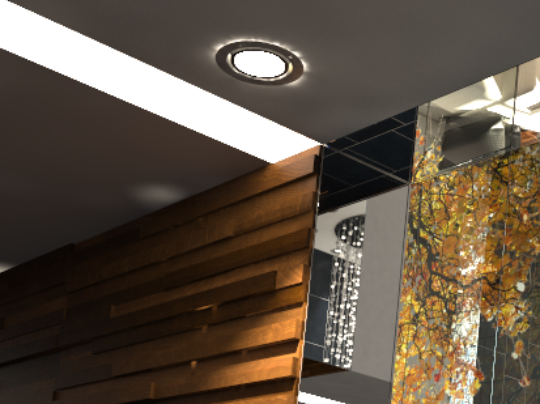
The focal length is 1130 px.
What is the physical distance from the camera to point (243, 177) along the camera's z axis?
126 inches

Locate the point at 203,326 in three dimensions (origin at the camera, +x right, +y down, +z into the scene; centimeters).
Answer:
(-18, 33, 313)

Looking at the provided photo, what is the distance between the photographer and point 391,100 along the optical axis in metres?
2.68

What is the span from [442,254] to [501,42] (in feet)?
6.50

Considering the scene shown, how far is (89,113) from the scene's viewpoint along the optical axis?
2955 mm

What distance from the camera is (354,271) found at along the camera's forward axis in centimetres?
293

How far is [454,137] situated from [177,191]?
91 cm

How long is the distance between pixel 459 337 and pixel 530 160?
66 centimetres

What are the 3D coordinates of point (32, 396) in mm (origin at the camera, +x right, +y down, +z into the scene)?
(-814, 653, 3870)

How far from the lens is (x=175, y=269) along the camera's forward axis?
11.0 ft

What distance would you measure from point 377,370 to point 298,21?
92 centimetres

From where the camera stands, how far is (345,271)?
2.90 metres

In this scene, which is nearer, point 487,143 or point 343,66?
point 343,66

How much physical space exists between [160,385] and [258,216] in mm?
565

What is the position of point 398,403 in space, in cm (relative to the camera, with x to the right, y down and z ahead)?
(48, 74, 424)

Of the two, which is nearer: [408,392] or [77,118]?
[77,118]

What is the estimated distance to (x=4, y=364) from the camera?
4132 millimetres

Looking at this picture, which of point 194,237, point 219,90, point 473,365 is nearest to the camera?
point 219,90

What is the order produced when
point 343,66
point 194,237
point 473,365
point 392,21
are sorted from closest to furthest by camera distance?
point 392,21
point 343,66
point 194,237
point 473,365

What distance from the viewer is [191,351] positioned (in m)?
3.12

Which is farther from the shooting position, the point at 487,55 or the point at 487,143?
the point at 487,143

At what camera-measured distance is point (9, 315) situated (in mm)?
4223

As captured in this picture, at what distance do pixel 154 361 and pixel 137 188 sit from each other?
497 millimetres
